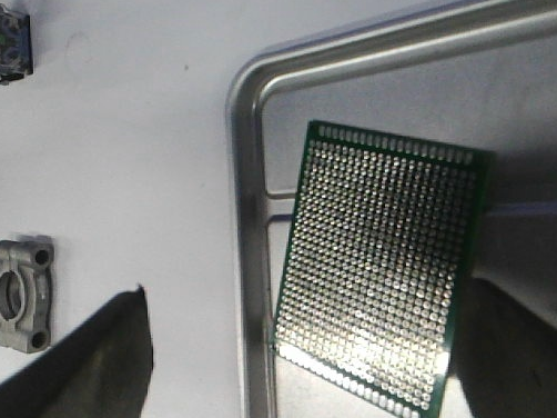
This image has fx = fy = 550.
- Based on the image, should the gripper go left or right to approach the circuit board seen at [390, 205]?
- Right.
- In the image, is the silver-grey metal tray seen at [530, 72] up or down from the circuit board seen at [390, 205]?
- Up.
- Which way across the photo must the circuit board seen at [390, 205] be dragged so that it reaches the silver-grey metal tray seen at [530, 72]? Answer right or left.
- Right.
